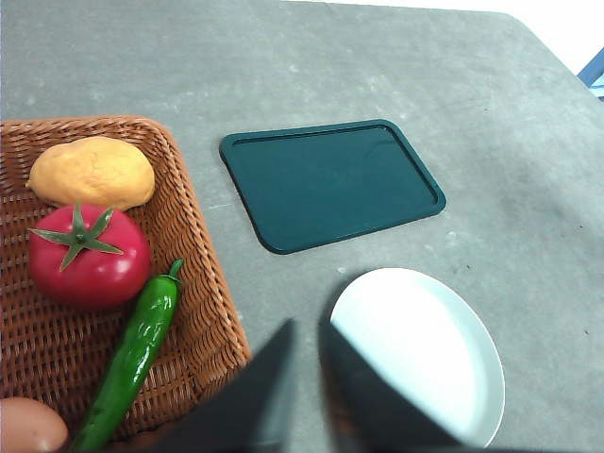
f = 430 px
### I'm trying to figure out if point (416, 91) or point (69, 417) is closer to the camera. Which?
Point (69, 417), it seems.

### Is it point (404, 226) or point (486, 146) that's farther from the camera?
That's point (486, 146).

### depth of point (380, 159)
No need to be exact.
That's 58 centimeters.

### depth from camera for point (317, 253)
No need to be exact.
Depth: 46 centimeters.

